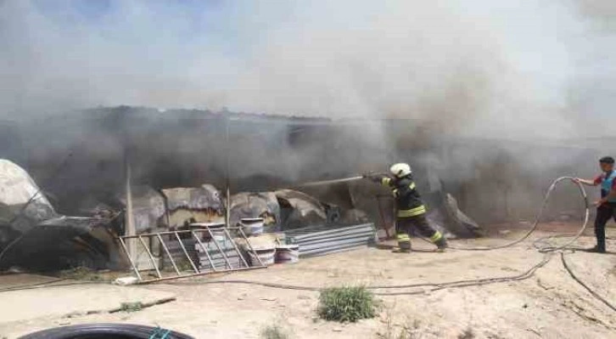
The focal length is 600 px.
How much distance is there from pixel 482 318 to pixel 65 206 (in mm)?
5823

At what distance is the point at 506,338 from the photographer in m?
5.91

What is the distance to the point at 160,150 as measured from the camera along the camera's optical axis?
9.12m

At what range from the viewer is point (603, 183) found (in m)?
9.57

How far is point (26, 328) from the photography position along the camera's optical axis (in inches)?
190

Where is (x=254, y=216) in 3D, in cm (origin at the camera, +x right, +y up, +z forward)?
(-87, -76, 974)

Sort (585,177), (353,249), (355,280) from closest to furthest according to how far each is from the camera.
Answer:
(355,280), (353,249), (585,177)

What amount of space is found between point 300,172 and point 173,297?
16.9ft

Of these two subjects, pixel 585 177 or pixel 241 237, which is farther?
pixel 585 177

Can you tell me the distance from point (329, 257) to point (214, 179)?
2269mm

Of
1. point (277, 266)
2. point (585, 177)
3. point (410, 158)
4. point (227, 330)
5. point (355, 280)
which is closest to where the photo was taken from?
point (227, 330)

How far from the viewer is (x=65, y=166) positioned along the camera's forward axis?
8641mm

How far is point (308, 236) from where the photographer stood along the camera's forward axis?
983 centimetres

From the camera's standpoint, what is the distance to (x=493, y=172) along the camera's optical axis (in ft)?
50.9

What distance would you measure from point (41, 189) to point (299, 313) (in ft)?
14.8

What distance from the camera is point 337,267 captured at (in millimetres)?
8508

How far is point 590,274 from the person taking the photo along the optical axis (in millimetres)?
8398

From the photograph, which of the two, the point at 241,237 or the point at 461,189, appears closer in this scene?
the point at 241,237

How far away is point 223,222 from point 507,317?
471 cm

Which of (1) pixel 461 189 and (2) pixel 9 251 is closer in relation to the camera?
(2) pixel 9 251

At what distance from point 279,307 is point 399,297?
53.2 inches

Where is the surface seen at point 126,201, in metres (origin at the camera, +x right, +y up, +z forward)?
(-2.57, -0.46, 8.51)

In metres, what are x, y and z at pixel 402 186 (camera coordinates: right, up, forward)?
(1.54, -0.28, 9.77)
